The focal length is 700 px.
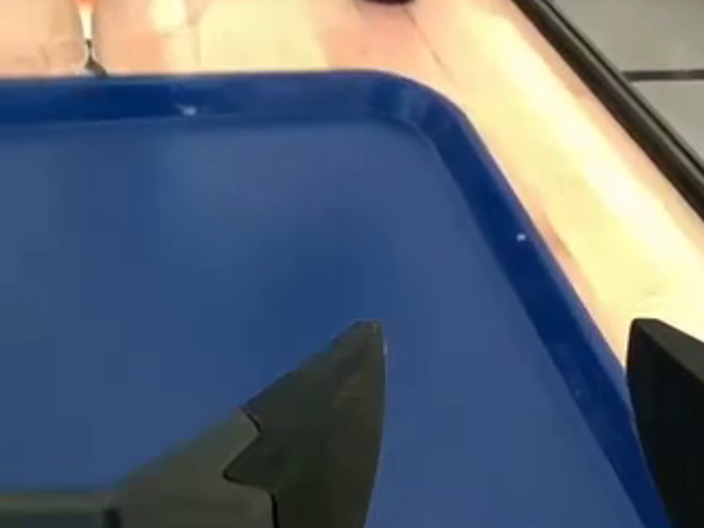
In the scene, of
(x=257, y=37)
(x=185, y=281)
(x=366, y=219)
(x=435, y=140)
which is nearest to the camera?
(x=185, y=281)

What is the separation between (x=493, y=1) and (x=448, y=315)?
38.1 cm

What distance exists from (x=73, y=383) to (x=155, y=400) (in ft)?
0.116

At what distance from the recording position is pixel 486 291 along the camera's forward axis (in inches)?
14.78

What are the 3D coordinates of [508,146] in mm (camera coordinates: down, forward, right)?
(-82, 468, 110)

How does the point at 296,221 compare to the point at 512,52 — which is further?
the point at 512,52

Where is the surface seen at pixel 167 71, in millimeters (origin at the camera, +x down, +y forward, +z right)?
(-132, 480, -124)

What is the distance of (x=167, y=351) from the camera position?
0.331 m

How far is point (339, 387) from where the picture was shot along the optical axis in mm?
80

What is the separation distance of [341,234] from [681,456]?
318 millimetres

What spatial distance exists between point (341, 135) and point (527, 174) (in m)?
0.127

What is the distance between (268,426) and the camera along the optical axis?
0.071 m

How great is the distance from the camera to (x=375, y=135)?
18.20 inches

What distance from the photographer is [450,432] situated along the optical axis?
31.5 cm

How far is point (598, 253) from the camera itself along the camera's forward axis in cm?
40.4

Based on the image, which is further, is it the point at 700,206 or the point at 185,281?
the point at 700,206

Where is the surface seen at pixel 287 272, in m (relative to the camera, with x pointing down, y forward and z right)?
(0.004, 0.370, -0.032)

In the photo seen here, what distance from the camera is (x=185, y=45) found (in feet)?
1.653

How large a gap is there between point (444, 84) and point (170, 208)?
232mm

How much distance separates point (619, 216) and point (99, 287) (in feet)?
1.011

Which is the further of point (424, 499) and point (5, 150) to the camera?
point (5, 150)

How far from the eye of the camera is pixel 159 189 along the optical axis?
1.324 ft

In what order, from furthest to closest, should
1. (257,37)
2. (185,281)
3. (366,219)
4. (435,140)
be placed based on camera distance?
(257,37) → (435,140) → (366,219) → (185,281)
